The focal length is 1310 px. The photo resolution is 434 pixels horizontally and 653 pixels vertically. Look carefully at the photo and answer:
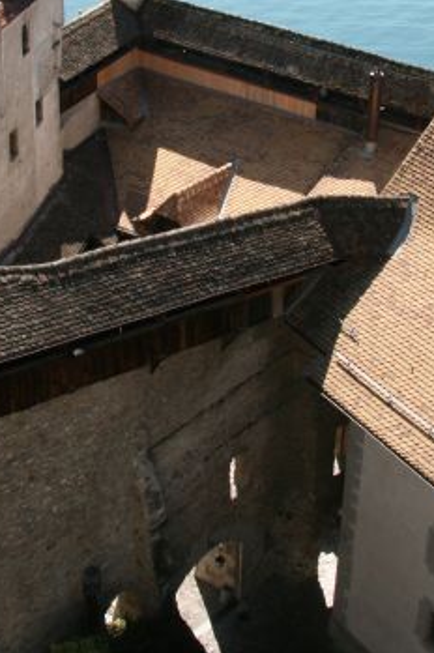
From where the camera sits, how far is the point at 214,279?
2425 cm

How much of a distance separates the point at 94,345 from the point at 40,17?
12821 mm

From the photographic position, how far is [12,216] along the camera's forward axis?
32962 millimetres

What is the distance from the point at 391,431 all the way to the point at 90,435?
5375 millimetres

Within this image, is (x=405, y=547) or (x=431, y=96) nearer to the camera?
(x=405, y=547)

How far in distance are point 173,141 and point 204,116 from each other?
1.28m

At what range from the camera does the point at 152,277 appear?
23.5 meters

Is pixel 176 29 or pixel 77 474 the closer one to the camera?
pixel 77 474

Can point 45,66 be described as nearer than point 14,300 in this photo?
No

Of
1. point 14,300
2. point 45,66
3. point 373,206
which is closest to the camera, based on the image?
point 14,300

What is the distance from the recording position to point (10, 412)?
22.1 metres

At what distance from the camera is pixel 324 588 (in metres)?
30.8

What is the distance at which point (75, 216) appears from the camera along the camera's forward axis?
3432 centimetres

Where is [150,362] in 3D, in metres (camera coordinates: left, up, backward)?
(1.19, -0.62, -23.75)

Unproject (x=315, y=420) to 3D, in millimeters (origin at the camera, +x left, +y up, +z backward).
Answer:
(-2120, -1994, -28652)

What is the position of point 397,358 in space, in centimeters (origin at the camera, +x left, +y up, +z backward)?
(-339, -59, -2483)

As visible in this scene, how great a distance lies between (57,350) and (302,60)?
16066 millimetres

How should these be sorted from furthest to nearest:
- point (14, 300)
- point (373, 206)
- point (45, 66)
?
1. point (45, 66)
2. point (373, 206)
3. point (14, 300)

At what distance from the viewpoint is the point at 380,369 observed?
24760 millimetres

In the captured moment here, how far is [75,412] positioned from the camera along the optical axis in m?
23.4

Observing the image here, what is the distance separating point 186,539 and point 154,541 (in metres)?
1.70

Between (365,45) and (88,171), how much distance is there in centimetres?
3821

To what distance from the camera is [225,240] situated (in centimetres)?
2477
